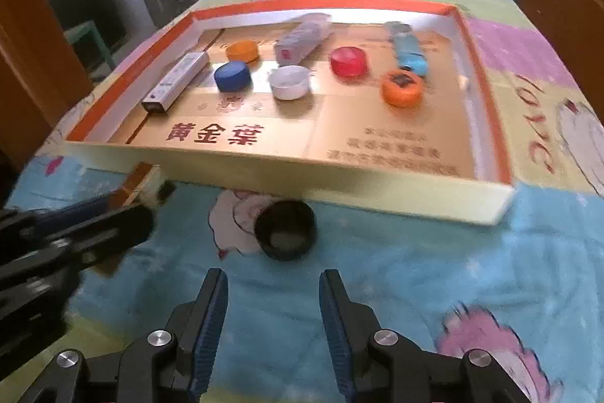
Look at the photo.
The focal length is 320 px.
From the lens, the cartoon sheep cloth at <467, 329> is about 110 millimetres away.
The real width of the black cap at <285, 225> is roughly 31 millimetres.
Measured from the camera, the black cap at <285, 225> is 158 millimetres away.
